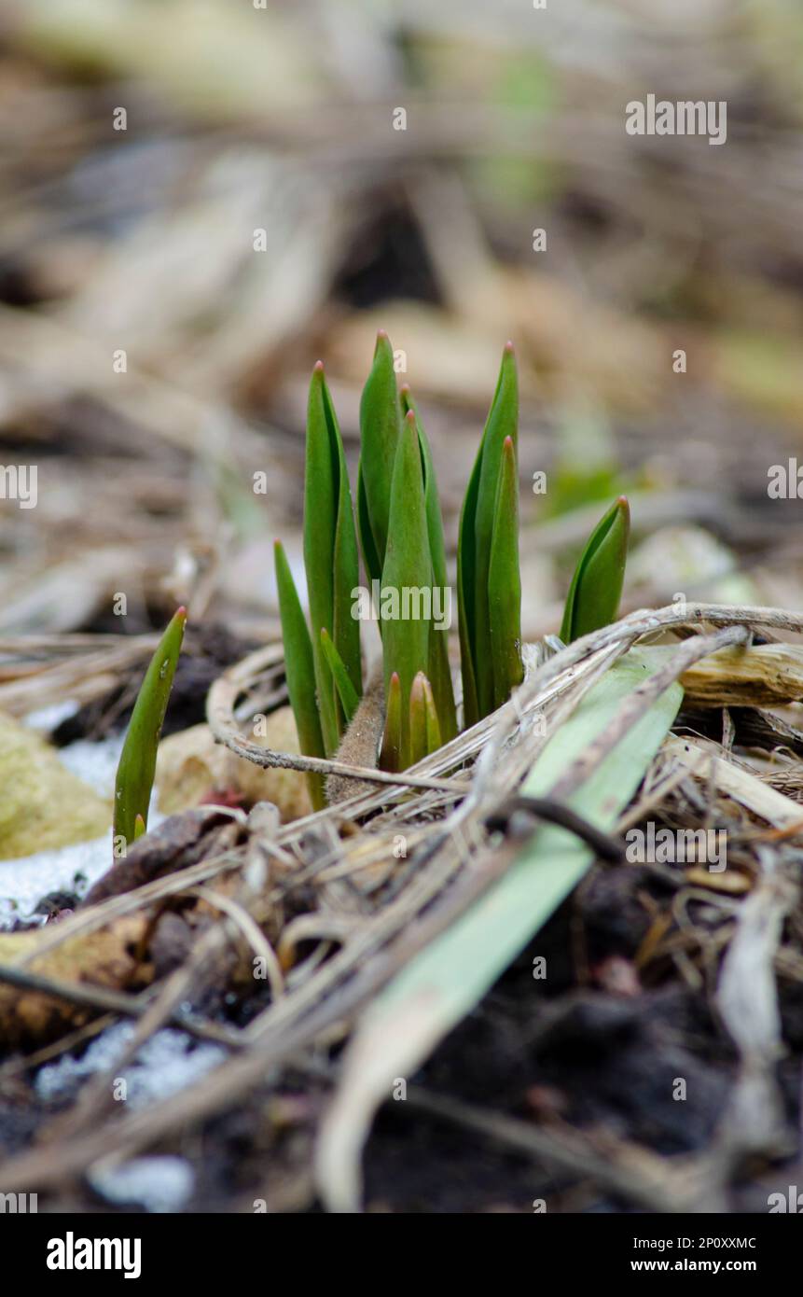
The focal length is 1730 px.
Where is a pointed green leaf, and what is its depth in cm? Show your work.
Pixel: (331, 552)
Opposite edges: (319, 362), (335, 751)
Apparent span = sqrt((335 - 319)^2 + (751 - 362)^2) = 389 px
Actual span: about 6.8 cm
Distance = focal length * actual span / apparent span = 1730 * 6.8 / 389 = 30.2 cm
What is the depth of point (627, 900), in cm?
25.6
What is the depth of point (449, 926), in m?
0.237
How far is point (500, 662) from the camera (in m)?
0.305
